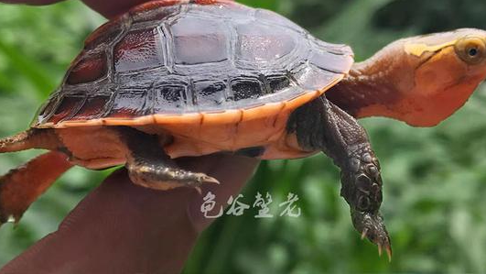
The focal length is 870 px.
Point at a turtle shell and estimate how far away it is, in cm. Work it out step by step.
Pixel: (191, 66)
Opposite edges: (37, 113), (351, 49)
Size in the image = √((351 − 37)² + (113 − 49)²) = 320 px
Real size ≈ 7.3 cm
Depth = focal length × real size ÷ size in the image = 870 × 7.3 ÷ 320 = 19.8 cm
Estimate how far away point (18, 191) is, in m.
0.23
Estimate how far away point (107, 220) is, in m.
0.21
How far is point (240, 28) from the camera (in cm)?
20.3
